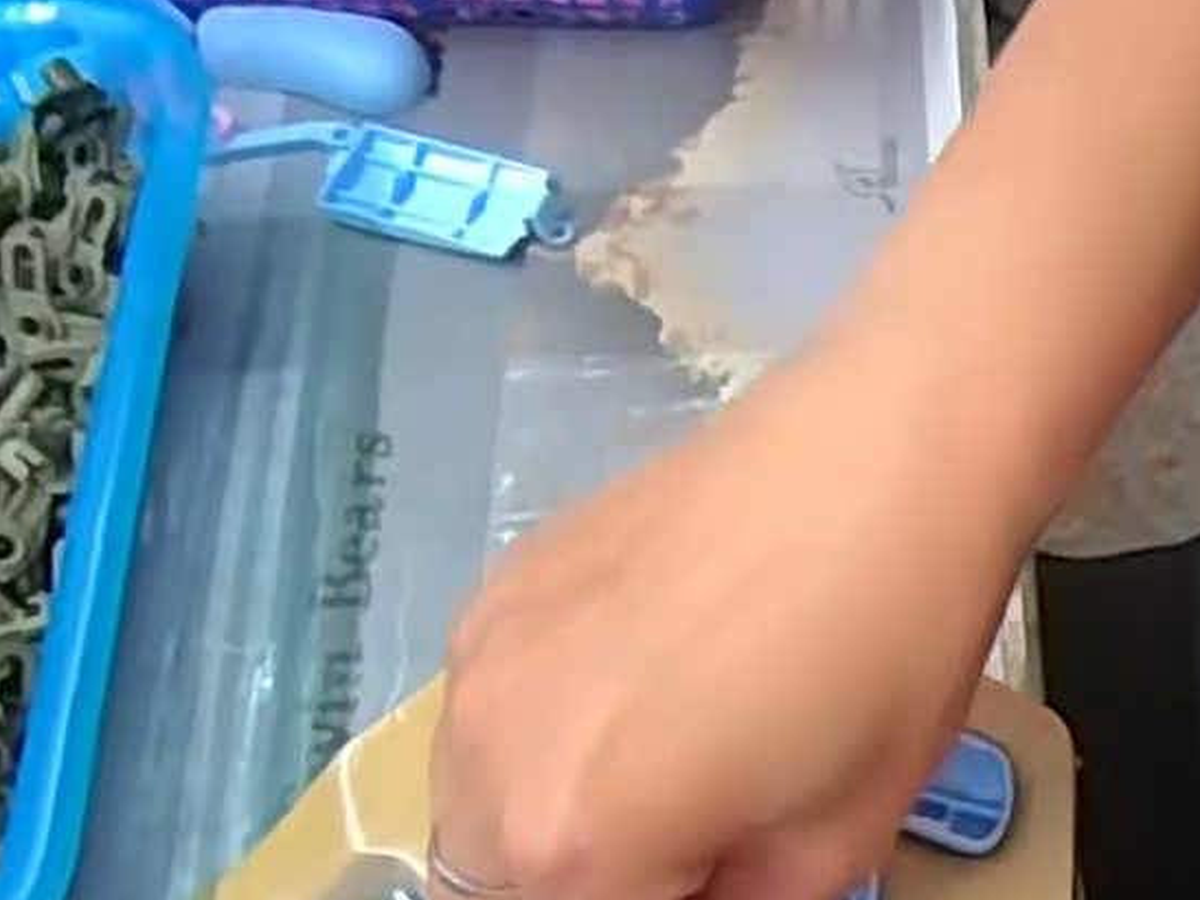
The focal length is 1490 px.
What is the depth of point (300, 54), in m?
0.426
